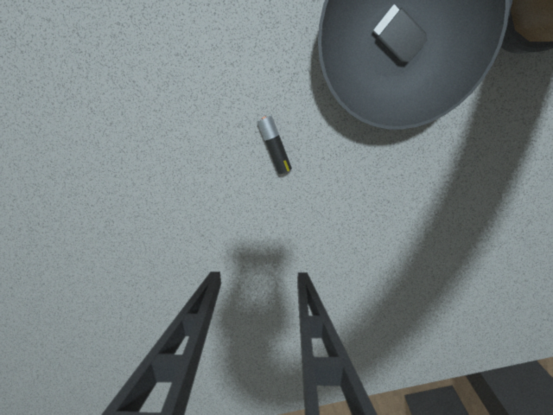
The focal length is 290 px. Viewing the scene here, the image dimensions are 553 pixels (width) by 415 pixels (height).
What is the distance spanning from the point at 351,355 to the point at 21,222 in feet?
1.73

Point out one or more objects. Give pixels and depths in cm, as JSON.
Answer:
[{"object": "battery", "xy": [274, 144], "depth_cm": 32.0}, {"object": "bowl", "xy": [420, 79], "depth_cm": 30.1}]

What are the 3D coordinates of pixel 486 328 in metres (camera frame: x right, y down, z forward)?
(0.324, 0.185, 0.439)

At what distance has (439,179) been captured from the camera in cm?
34.9

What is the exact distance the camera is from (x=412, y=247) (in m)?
0.39

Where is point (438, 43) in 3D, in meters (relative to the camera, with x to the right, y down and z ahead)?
(0.164, -0.166, 0.289)

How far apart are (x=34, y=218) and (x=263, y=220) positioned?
1.011 feet

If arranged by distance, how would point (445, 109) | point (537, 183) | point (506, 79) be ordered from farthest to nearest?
point (537, 183) > point (506, 79) > point (445, 109)

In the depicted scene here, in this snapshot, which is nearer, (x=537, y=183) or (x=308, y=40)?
(x=308, y=40)

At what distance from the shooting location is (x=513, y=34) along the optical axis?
272 millimetres

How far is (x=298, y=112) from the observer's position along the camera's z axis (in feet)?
1.06

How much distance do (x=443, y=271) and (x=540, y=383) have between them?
115.2cm

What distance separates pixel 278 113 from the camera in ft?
1.06

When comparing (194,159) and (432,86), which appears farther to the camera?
(194,159)

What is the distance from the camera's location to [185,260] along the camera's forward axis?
405 millimetres

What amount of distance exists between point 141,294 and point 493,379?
4.559 ft

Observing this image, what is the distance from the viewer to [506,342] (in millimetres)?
449

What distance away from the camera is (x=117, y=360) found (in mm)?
487
